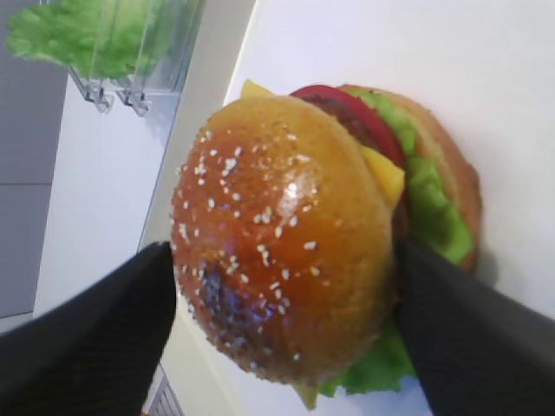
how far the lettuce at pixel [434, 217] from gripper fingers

approx. 0.053 m

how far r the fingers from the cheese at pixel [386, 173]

approx. 0.043 m

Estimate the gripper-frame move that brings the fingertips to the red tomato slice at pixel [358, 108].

0.025 m to the right, 0.044 m up, 0.034 m forward

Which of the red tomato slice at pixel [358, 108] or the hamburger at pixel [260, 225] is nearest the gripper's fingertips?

the hamburger

